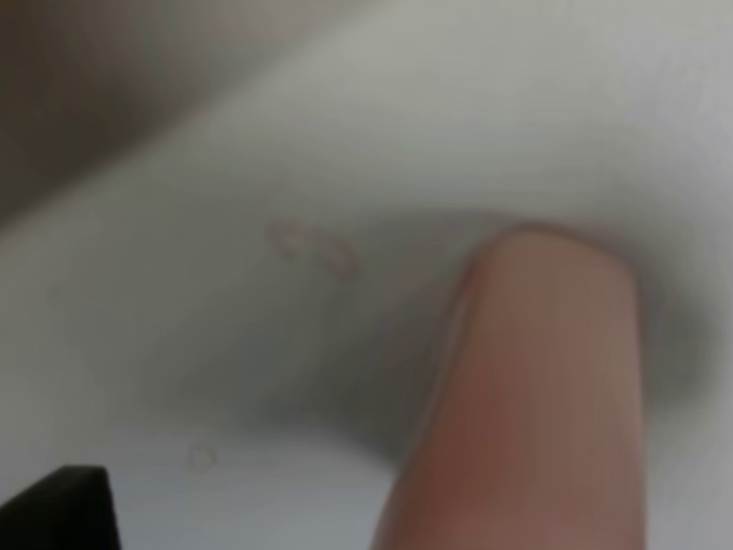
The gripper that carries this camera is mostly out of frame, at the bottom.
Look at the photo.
Input: In the picture from the camera on the wrist, what's the up/down difference between the pink bottle @ (523, 457) and the gripper's direction line? Tell me briefly.
Output: 2cm up.
Input: Please report the distance between the lens and the pink bottle @ (523, 457). Answer in a sentence.
Output: The pink bottle @ (523, 457) sits about 10cm away.
